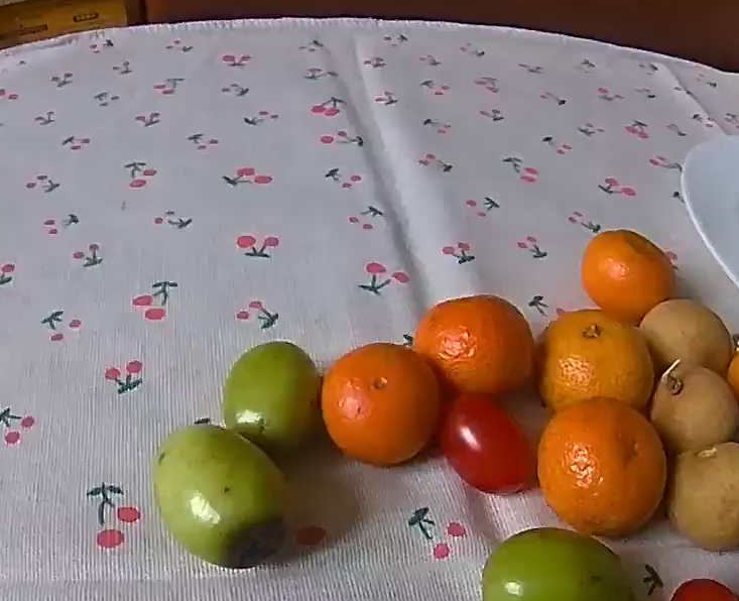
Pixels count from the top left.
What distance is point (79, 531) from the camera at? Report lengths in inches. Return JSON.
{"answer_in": 6.2}
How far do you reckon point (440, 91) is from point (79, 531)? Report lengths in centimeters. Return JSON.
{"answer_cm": 26.6}
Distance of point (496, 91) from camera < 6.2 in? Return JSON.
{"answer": false}
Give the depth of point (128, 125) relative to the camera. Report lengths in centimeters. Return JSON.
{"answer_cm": 30.9}
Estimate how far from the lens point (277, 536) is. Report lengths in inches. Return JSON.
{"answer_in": 6.0}
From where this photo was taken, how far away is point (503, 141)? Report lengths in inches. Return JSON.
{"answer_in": 12.6}
